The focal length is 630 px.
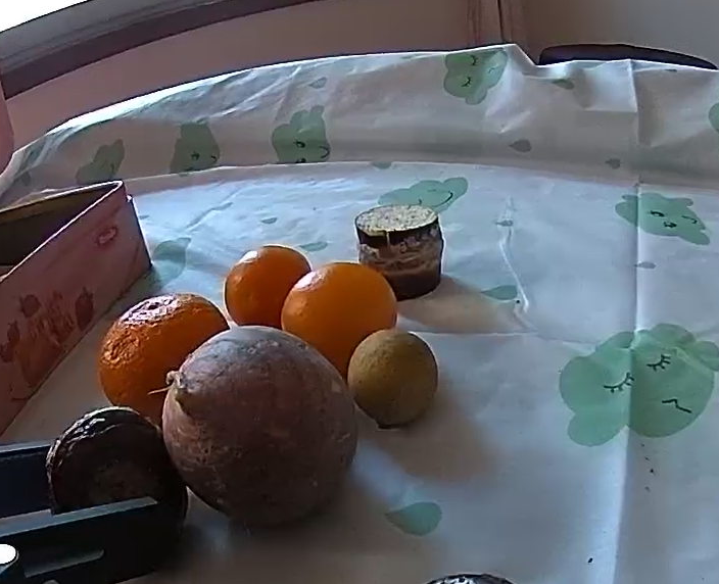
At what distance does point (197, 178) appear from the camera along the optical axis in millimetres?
436

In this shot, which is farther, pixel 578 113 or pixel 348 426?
pixel 578 113

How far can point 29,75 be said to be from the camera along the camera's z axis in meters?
1.157

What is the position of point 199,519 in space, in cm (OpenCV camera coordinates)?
(-4.5, 5.9, 15.8)

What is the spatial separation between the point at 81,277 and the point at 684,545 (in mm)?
262

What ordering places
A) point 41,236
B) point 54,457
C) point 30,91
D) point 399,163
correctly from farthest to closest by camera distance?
point 30,91 → point 399,163 → point 41,236 → point 54,457

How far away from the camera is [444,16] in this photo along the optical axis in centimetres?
213.2

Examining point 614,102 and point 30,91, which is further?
point 30,91

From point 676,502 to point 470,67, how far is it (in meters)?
0.341

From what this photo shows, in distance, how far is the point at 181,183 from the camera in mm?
439

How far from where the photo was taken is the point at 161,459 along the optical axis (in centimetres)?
15.0

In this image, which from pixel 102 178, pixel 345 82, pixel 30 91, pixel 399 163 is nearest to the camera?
pixel 399 163

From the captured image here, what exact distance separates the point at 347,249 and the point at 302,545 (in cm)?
17.0

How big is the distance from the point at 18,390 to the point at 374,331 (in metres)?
0.150

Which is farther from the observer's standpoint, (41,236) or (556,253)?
(41,236)

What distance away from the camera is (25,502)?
0.143 metres

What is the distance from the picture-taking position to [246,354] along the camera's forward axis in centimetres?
14.3

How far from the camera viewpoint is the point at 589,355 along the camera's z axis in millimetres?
192

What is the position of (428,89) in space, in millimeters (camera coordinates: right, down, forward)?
(41, -138, 406)

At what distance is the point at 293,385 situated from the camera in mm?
139

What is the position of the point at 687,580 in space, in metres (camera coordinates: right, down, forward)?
(0.073, 0.062, 0.115)

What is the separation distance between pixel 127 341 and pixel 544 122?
276 mm

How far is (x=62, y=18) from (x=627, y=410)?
147.3cm
